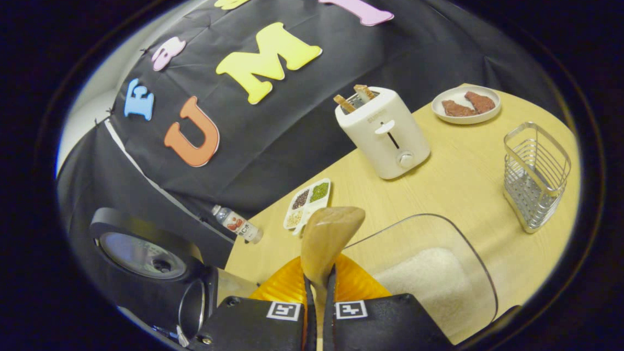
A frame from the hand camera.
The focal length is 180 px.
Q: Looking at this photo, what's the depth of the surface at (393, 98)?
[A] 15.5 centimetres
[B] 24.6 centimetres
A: [B]
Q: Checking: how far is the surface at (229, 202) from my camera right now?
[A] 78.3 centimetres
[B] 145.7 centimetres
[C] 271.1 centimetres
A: [A]
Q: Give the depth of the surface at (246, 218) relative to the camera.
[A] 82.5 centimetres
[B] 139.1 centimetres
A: [A]
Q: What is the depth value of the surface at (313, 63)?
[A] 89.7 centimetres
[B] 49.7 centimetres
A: [B]
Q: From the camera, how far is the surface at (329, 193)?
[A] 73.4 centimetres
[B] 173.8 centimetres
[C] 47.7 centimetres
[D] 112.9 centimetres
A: [C]
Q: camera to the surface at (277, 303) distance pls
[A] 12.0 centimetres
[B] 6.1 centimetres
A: [B]
